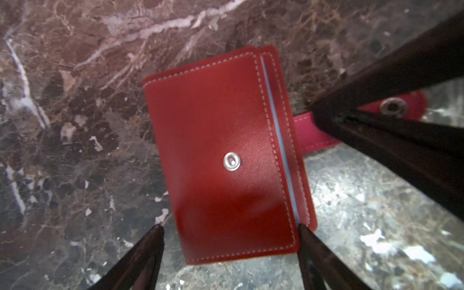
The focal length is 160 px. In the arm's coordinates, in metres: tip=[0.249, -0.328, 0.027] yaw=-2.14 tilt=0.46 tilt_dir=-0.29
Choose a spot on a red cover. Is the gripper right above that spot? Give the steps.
Red cover: pixel (213, 111)
Going straight down, the gripper lands at: (228, 232)
Error right in the picture: about -0.007 m
Error up in the picture: about 0.066 m
Picture right, in the arm's axes = (cos(yaw), sin(yaw)) = (cos(-2.14), sin(-2.14)) = (-0.539, -0.842)
Picture up, in the arm's axes = (-sin(yaw), cos(yaw)) = (0.842, -0.539)
Move = error right * picture right + error up * picture up = -0.007 * (-0.539, -0.842) + 0.066 * (0.842, -0.539) = (0.059, -0.030) m
Goal = tip + move = (0.249, -0.328) + (0.059, -0.030) = (0.308, -0.358) m
Distance to move = sqrt(0.059^2 + (-0.030)^2) = 0.066 m
Lined up (within 0.02 m)? 0.066 >= 0.02, so no
